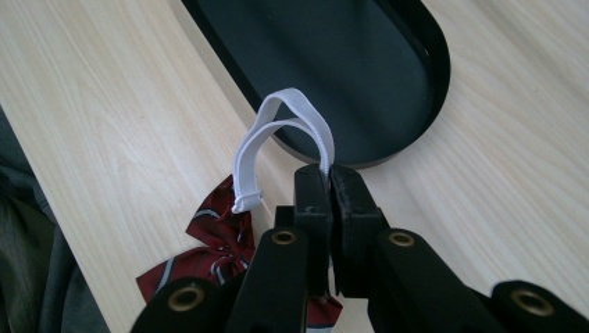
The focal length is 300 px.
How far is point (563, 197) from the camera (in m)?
0.232
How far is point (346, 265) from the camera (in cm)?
7.6
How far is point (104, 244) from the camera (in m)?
0.241
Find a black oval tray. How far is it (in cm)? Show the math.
Location: (356, 52)
Edges: (236, 83), (448, 83)
Apparent span = 448 - 236 = 212 px
Actual span ≈ 17.3 cm
Distance from the camera = focal length · actual span / apparent span = 300 · 17.3 / 212 = 24.5 cm
